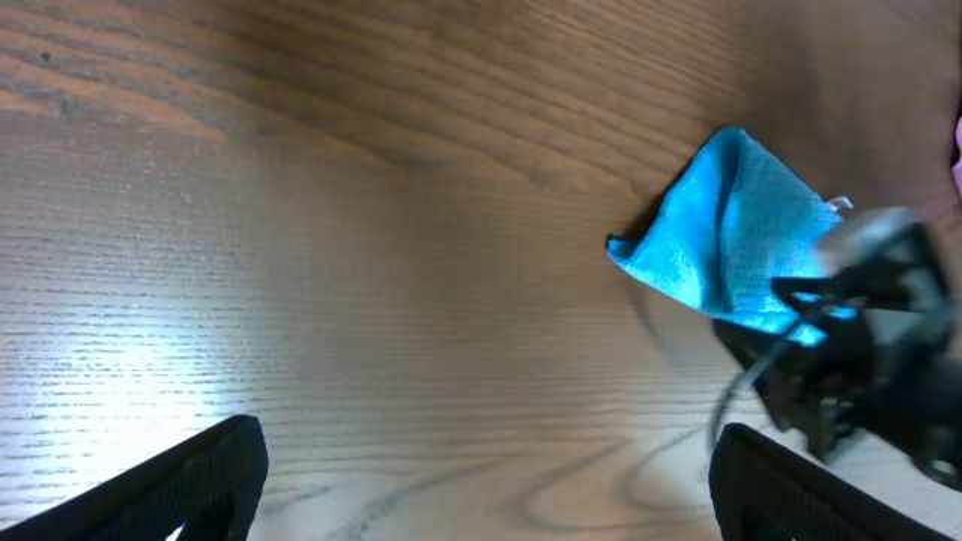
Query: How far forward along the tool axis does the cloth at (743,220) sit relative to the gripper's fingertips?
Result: Looking down the gripper's axis, the fingertips are behind the cloth at (743,220) by 27.2cm.
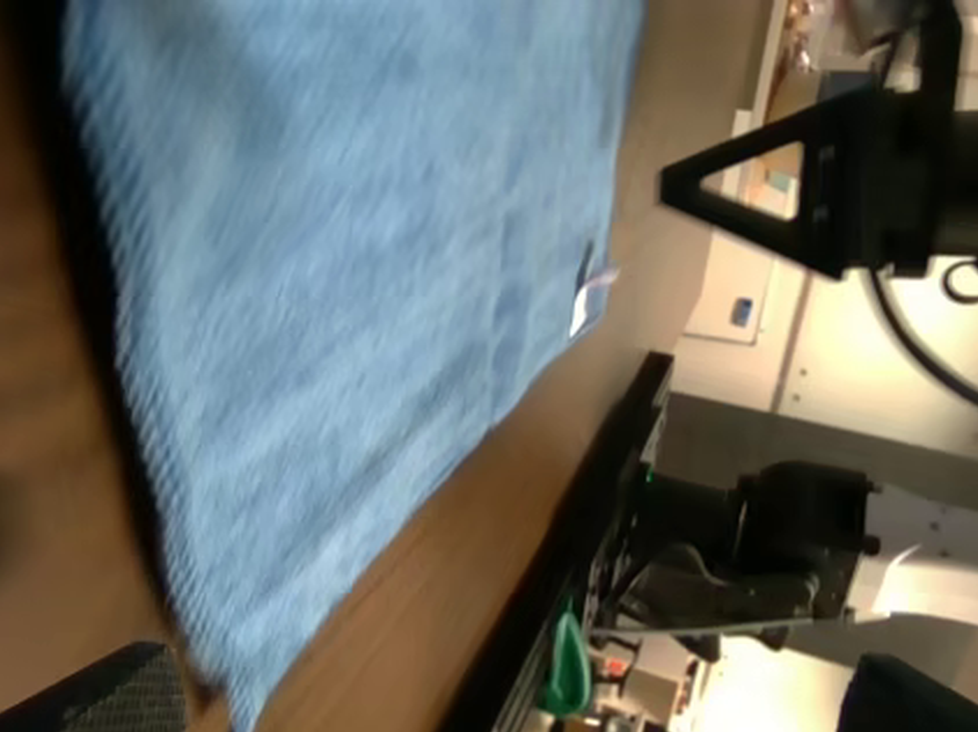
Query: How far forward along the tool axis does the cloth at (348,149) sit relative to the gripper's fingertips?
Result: Looking down the gripper's axis, the fingertips are behind the cloth at (348,149) by 8.4cm.
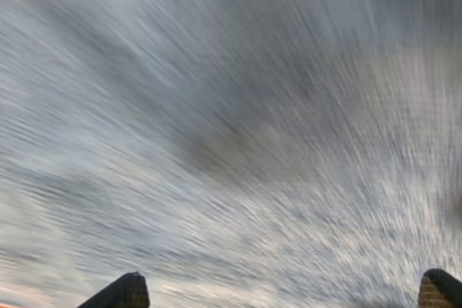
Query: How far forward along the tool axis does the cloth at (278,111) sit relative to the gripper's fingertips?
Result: Looking down the gripper's axis, the fingertips are behind the cloth at (278,111) by 2.4cm.
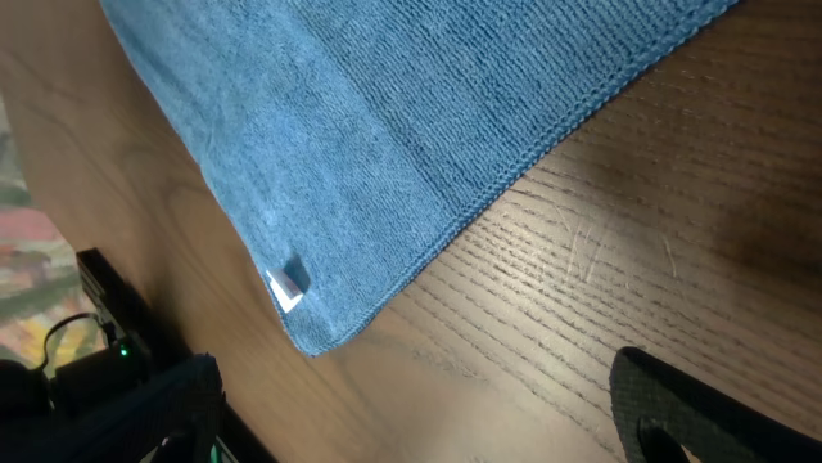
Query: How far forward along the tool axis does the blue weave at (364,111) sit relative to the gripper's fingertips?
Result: Looking down the gripper's axis, the fingertips are behind the blue weave at (364,111) by 9.7cm.
